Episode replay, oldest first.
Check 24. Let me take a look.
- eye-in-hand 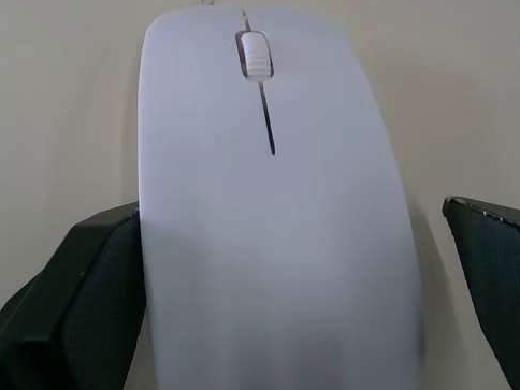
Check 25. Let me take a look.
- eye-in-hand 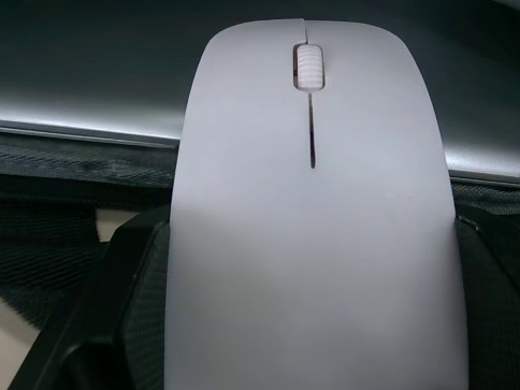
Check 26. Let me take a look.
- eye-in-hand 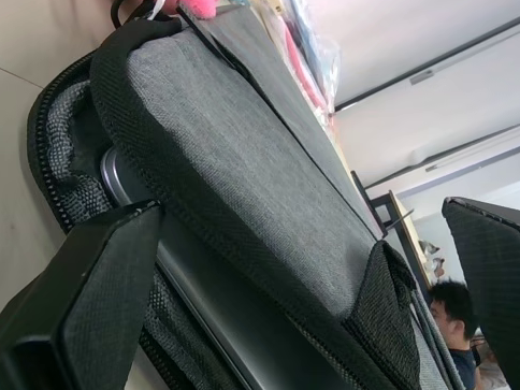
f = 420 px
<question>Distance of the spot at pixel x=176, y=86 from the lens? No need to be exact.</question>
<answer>13 cm</answer>
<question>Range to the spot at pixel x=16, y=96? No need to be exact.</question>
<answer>13 cm</answer>
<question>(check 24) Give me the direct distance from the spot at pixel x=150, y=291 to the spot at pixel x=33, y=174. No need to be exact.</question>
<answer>6 cm</answer>
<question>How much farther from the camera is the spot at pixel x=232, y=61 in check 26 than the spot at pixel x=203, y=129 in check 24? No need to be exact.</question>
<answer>9 cm</answer>
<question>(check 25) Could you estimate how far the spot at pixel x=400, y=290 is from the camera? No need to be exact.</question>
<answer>7 cm</answer>
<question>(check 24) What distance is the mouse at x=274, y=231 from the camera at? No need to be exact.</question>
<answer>8 cm</answer>
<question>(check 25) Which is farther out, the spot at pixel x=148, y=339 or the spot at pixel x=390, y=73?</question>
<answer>The spot at pixel x=390, y=73</answer>
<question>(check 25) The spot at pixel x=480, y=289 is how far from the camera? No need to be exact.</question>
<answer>7 cm</answer>
